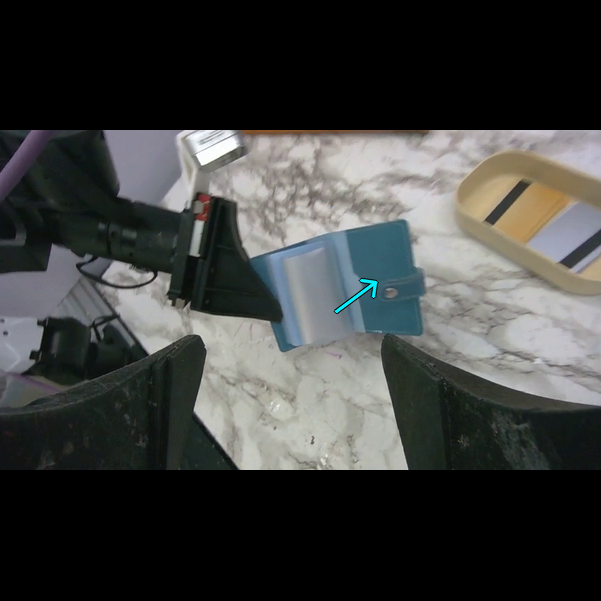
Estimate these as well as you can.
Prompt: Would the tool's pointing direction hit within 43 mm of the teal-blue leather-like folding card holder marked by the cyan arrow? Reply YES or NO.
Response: NO.

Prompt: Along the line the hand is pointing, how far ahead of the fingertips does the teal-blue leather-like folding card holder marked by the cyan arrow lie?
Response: 109 mm.

